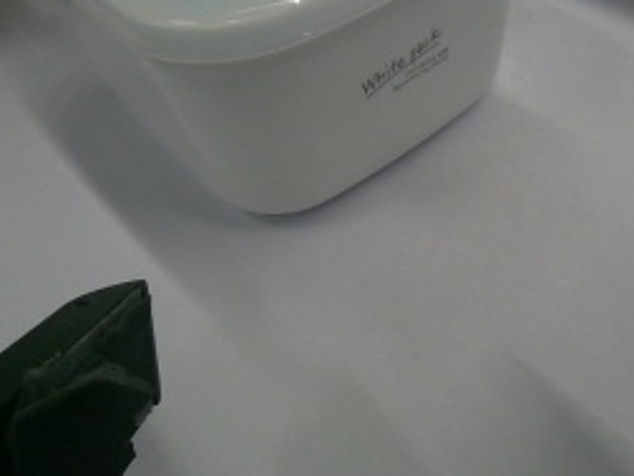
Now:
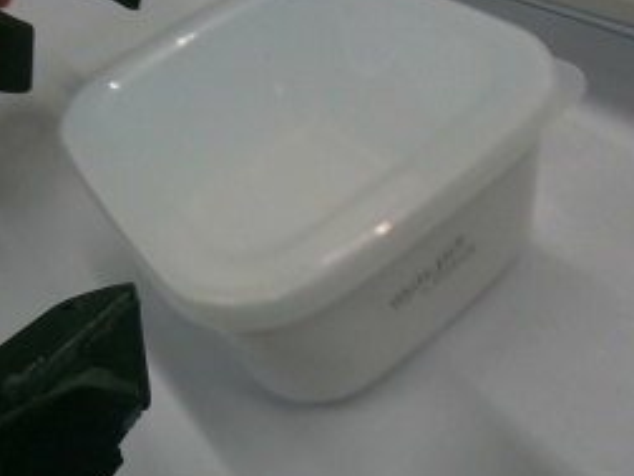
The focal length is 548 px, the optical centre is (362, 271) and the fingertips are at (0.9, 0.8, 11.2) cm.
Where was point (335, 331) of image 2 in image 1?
[300, 102]
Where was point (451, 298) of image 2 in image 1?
[416, 121]
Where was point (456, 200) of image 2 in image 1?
out of view
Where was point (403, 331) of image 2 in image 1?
[369, 137]
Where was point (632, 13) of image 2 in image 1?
out of view
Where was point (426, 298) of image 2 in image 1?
[396, 98]
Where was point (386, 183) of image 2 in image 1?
out of view
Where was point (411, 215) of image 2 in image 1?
out of view
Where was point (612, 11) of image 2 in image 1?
out of view
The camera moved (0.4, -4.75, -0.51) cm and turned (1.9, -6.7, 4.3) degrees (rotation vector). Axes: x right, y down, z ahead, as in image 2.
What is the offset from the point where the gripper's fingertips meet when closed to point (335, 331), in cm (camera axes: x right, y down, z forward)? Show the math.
Match in image 1: (300, 102)
Lens distortion: small
Without the rotation = (300, 102) rotated by (-1.9, 6.7, -4.3) degrees = (353, 126)
Parallax in y = 126 - 331 = -205 px
Pixels from centre = 126 - 271 = -145 px
Depth = (focal length * move down - pixels from centre * move ahead) / parallax = (548 * (-4.75) - (-145) * (-0.51)) / (-205) = (-2603 - 73.95) / (-205) = -2676.95 / (-205) = 13.1 cm
Right of the camera = (x - centre x) * depth / focal length = (335 - 362) * 13.1 / 548 = -0.6 cm
Down from the camera = (y - centre y) * depth / focal length = (331 - 271) * 13.1 / 548 = 1.4 cm
From the fingertips = (right, down, depth) - fingertips = (-0.6, 1.4, 13.1) - (0.9, 0.8, 11.2) = (-1.5, 0.6, 1.9) cm
Is that point where the fingertips would close? no
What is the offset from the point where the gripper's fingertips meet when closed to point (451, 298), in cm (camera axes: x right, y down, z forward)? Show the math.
Match in image 1: (416, 121)
Lens distortion: small
Without the rotation = (416, 121) rotated by (-1.9, 6.7, -4.3) degrees = (470, 132)
Parallax in y = 132 - 298 = -166 px
Pixels from centre = 132 - 271 = -139 px
Depth = (focal length * move down - pixels from centre * move ahead) / parallax = (548 * (-4.75) - (-139) * (-0.51)) / (-166) = (-2603 - 70.89) / (-166) = -2673.89 / (-166) = 16.1 cm
Right of the camera = (x - centre x) * depth / focal length = (451 - 362) * 16.1 / 548 = 2.6 cm
Down from the camera = (y - centre y) * depth / focal length = (298 - 271) * 16.1 / 548 = 0.8 cm
From the fingertips = (right, down, depth) - fingertips = (2.6, 0.8, 16.1) - (0.9, 0.8, 11.2) = (1.7, 0.0, 4.9) cm
Is that point where the fingertips would close? no
